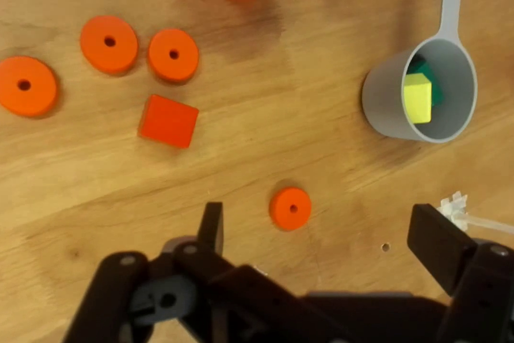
The yellow cube — how long is it (inches)?
1.7 inches
Camera distance of the yellow cube (inches)?
11.2 inches
